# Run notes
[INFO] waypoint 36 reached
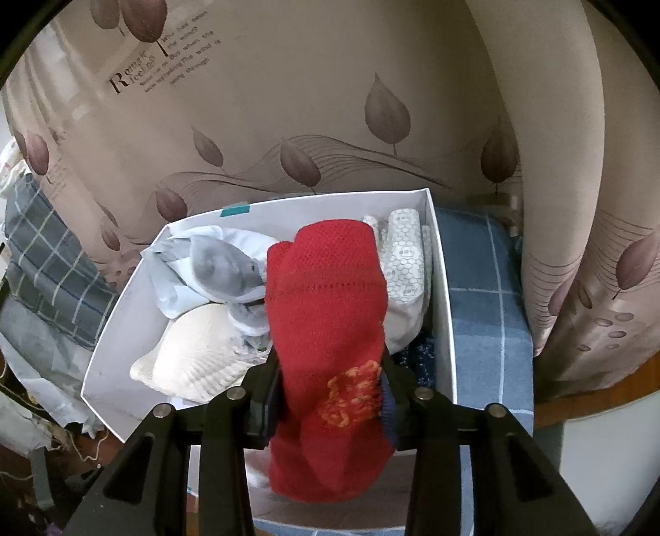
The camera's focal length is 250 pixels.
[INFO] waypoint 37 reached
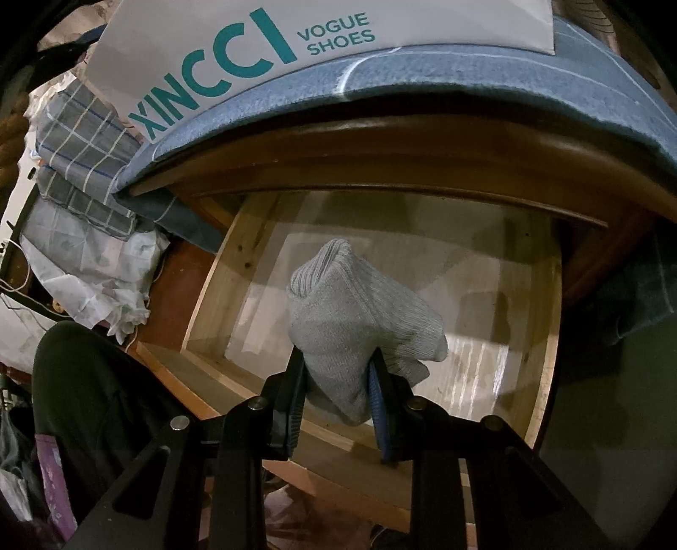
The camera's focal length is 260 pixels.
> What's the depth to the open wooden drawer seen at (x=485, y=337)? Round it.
around 0.22 m
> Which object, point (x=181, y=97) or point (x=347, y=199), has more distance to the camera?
point (x=347, y=199)
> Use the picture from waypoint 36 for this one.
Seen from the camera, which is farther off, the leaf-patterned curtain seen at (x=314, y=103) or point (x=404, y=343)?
the leaf-patterned curtain seen at (x=314, y=103)
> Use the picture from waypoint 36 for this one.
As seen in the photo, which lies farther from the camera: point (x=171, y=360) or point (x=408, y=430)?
point (x=171, y=360)
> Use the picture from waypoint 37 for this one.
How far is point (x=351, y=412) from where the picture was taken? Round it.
around 0.11 m
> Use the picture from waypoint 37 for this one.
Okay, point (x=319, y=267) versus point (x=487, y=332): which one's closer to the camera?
point (x=319, y=267)
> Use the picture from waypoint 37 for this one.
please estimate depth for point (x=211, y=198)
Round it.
around 0.29 m
